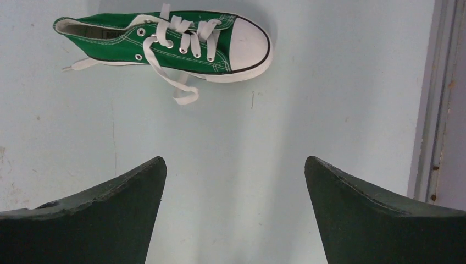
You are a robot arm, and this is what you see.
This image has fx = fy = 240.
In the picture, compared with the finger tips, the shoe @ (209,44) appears higher.
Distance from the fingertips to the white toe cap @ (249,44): 20.0 cm.
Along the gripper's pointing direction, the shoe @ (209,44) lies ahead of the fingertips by 18.5 cm.
